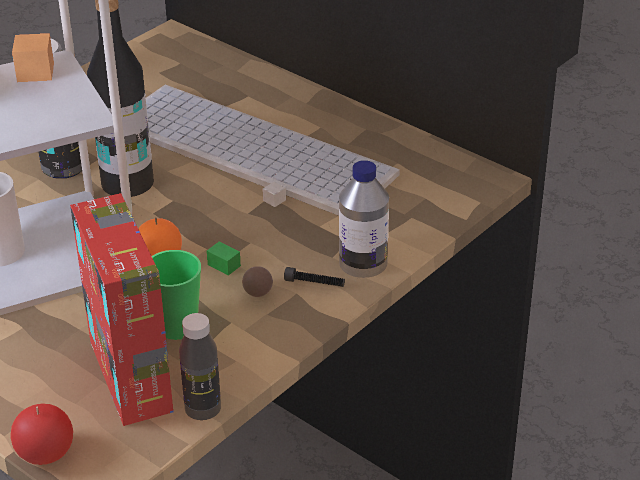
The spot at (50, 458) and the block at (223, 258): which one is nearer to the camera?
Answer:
Pretty sure it's the spot at (50, 458).
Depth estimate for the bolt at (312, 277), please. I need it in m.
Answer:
It's about 1.8 metres away.
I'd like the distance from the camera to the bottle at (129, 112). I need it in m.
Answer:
I'd say 1.9 metres.
